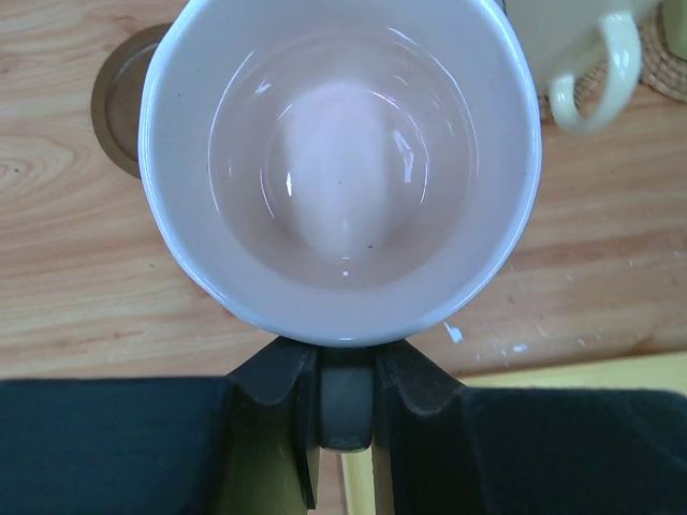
depth order the point at (379,281) vs the point at (661,354) - farther ... the point at (661,354)
more remote of the point at (389,212) and the point at (248,341) ... the point at (248,341)
the point at (661,354) ↔ the point at (449,235) distance ... 227 millimetres
farthest of the point at (449,235) and the point at (139,32) ... the point at (139,32)
the point at (176,481) distance to camera ... 29 millimetres
